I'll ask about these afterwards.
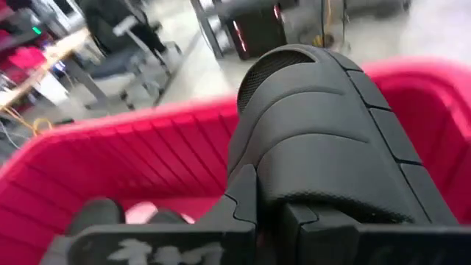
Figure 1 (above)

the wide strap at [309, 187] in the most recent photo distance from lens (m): 0.074
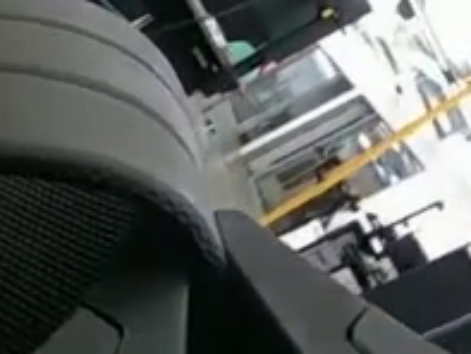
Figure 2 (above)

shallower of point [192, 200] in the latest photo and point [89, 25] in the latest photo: point [192, 200] in the latest photo
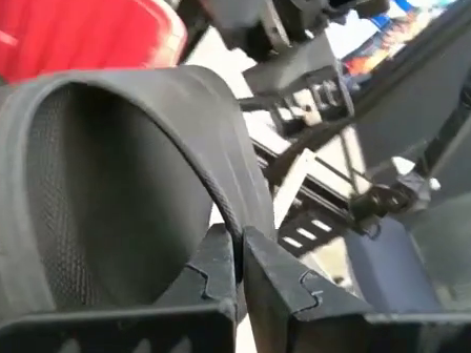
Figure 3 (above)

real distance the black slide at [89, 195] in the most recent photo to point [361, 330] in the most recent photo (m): 0.113
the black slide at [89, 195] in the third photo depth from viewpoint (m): 0.128
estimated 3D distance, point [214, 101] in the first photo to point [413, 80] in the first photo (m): 0.185
